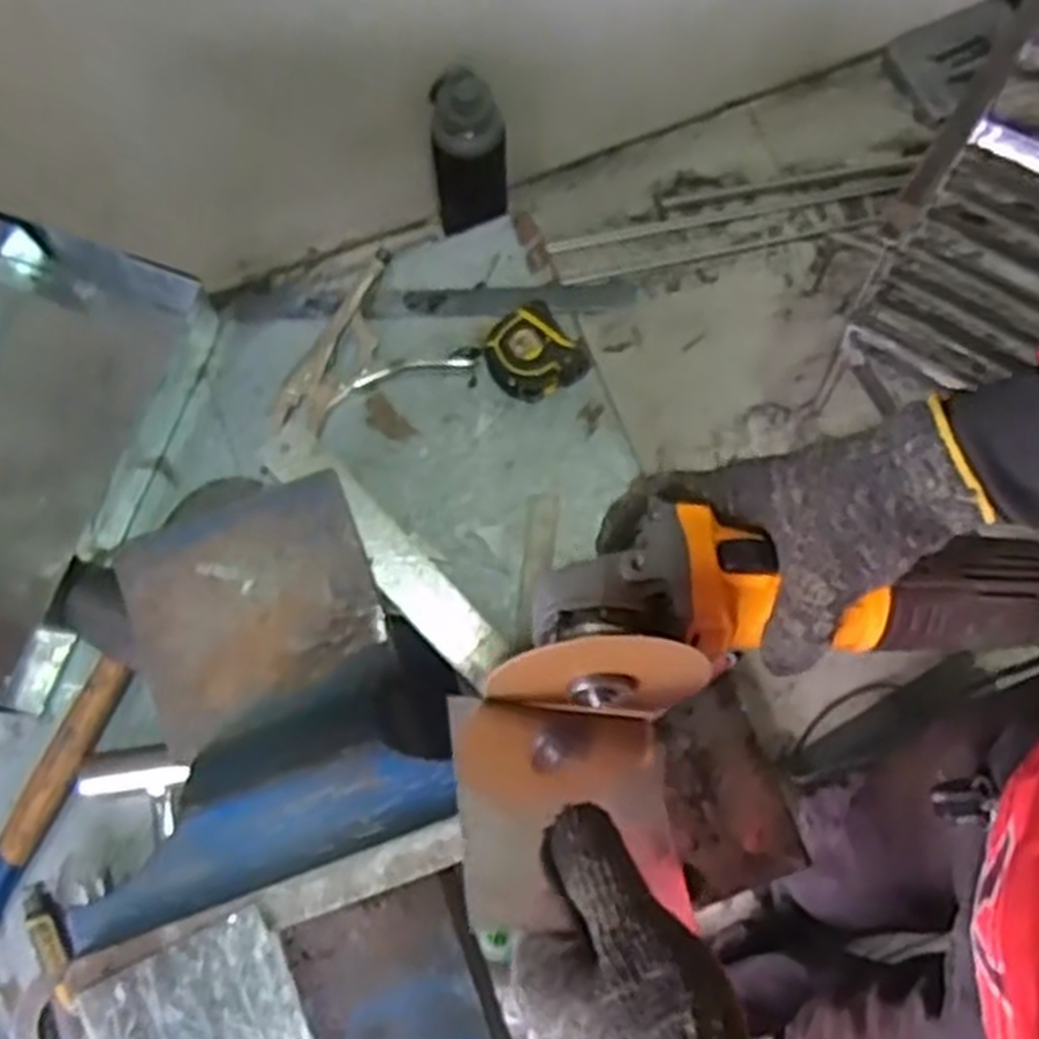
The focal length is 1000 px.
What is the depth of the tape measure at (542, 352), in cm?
85.3
